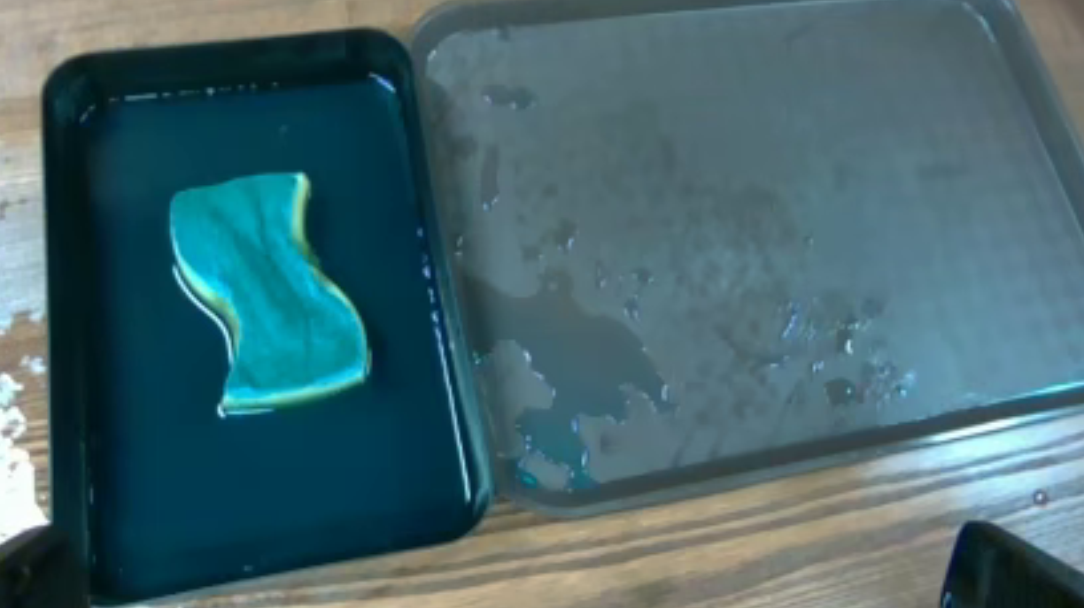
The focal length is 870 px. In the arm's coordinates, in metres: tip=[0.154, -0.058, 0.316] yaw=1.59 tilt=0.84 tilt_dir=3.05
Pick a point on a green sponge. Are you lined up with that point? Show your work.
Green sponge: at (245, 264)
Spot straight below the gripper: (424, 598)
Error right in the picture ≈ -0.093 m
Error up in the picture ≈ 0.149 m
Picture right, in the arm's axes = (cos(yaw), sin(yaw)) = (cos(1.59), sin(1.59)) = (-0.019, 1.000)
Picture up, in the arm's axes = (-sin(yaw), cos(yaw)) = (-1.000, -0.019)
Move = error right × picture right + error up × picture up = -0.093 × (-0.019, 1.000) + 0.149 × (-1.000, -0.019) = (-0.147, -0.096) m
Goal = tip + move = (0.154, -0.058) + (-0.147, -0.096) = (0.007, -0.154) m
Length of the move = √((-0.147)² + (-0.096)²) = 0.176 m
Lined up (within 0.02 m)? 0.176 ≥ 0.02, so no
